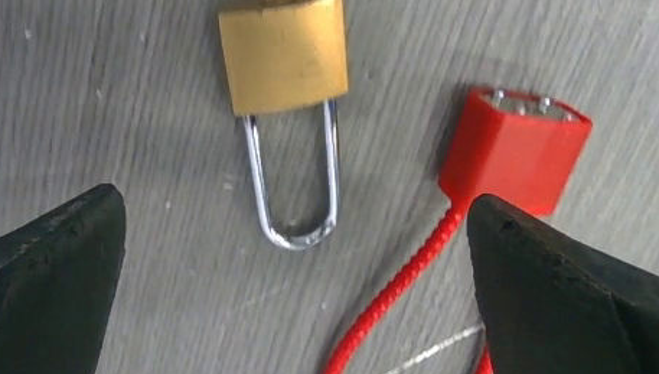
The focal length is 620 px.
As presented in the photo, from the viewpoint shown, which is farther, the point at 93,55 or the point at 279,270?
the point at 279,270

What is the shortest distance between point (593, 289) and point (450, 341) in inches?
5.35

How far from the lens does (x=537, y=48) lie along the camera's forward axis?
17.5cm

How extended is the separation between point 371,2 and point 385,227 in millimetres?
68

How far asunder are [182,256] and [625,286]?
0.120m

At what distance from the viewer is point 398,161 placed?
0.591 ft

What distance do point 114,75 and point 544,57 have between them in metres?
0.117

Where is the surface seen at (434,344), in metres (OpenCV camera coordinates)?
(0.035, 0.053, 0.218)

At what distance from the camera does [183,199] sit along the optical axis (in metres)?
0.169

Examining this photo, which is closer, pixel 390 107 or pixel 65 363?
pixel 65 363

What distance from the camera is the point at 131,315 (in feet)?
0.596

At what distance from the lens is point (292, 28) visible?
0.139 metres

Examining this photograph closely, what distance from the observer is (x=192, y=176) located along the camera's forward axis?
0.544 ft

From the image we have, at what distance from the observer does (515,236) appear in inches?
4.69

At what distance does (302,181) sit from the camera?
0.574 feet

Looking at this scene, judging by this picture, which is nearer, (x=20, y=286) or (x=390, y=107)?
(x=20, y=286)

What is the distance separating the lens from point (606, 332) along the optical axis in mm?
85

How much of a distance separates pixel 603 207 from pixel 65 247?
169 millimetres

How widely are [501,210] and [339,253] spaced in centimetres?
7.0

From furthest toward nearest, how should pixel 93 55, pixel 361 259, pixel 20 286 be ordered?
pixel 361 259
pixel 93 55
pixel 20 286

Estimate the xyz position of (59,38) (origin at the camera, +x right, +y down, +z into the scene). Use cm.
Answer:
(-6.3, -3.5, 14.0)

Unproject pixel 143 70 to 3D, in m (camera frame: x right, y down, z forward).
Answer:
(-0.046, -0.029, 0.149)

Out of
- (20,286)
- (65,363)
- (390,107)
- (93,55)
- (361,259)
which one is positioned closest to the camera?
(20,286)
